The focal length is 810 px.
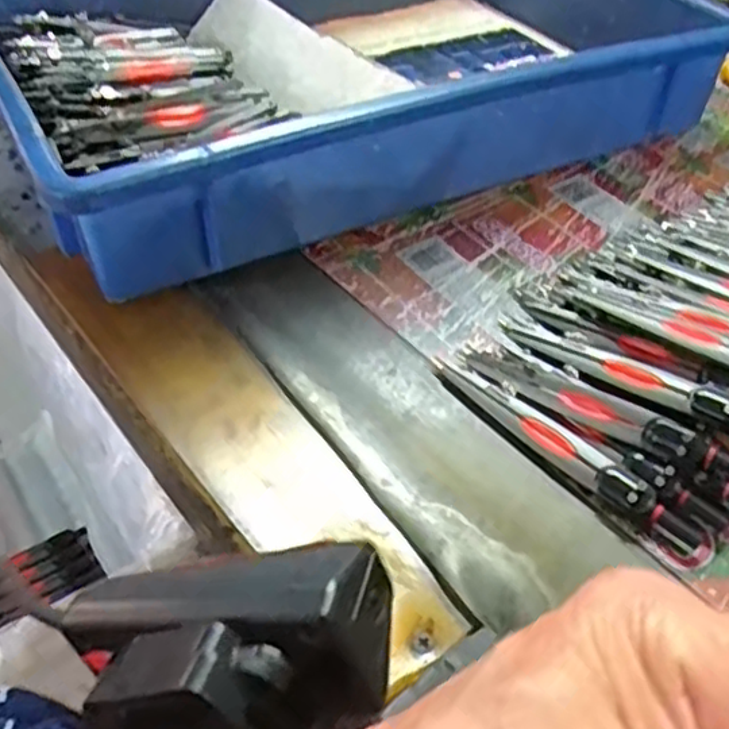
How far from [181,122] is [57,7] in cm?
17.8

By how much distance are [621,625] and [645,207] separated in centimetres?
37.3

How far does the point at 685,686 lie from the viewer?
13.0 centimetres

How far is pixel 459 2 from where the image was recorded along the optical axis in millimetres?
666

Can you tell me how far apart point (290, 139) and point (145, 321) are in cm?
10.9

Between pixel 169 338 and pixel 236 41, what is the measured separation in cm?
27.3

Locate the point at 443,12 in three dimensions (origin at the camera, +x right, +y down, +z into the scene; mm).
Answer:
(65, -288, 652)

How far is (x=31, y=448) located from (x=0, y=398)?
2.53 inches

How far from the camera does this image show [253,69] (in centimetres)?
53.3

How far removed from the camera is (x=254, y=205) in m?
0.39

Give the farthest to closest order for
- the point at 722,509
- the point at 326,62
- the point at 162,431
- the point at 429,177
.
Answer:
the point at 326,62
the point at 429,177
the point at 162,431
the point at 722,509

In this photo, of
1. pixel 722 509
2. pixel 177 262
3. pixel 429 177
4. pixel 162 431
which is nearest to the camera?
pixel 722 509

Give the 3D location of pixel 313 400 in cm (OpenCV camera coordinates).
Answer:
(-2.1, 1.5, 34.6)

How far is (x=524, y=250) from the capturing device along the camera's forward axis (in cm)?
43.1

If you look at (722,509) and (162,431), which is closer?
(722,509)

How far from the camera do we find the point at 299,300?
1.317 ft

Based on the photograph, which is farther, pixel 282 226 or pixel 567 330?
pixel 282 226

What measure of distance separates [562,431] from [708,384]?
6.5 cm

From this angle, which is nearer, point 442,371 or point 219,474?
point 219,474

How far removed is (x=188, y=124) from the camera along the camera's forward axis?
1.329 feet

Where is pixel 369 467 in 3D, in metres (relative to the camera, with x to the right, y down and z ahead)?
(0.002, 0.040, 0.319)

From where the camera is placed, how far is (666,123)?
499 millimetres

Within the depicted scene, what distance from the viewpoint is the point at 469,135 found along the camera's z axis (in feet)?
1.40
